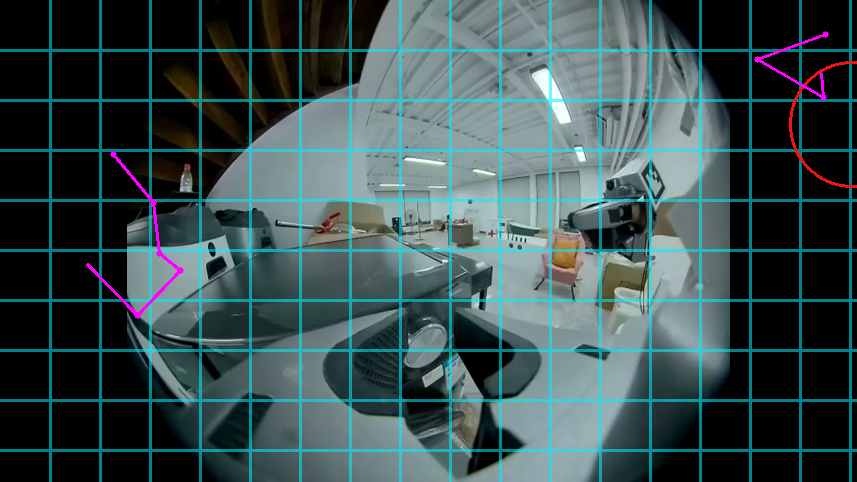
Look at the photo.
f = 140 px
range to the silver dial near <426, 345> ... 0.15 meters
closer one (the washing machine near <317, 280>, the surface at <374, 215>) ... the washing machine near <317, 280>
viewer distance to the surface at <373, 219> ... 1.39 meters
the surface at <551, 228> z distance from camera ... 4.17 meters
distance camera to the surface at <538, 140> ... 2.36 meters
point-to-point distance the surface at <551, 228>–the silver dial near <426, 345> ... 5.94 meters
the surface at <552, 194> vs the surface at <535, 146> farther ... the surface at <552, 194>
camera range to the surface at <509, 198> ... 5.17 meters
